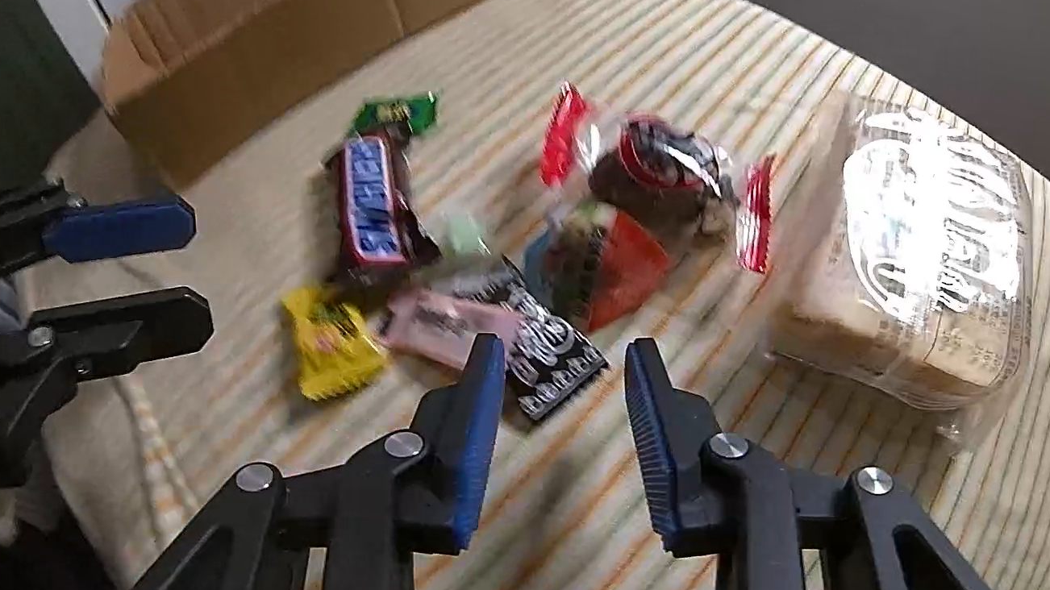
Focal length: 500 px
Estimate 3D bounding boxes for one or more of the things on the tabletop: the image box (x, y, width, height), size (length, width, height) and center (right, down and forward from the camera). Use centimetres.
red clear snack package: [540, 82, 198, 175]; [7.1, 4.3, 3.1]; [3.8, -4.1, 16.3] cm

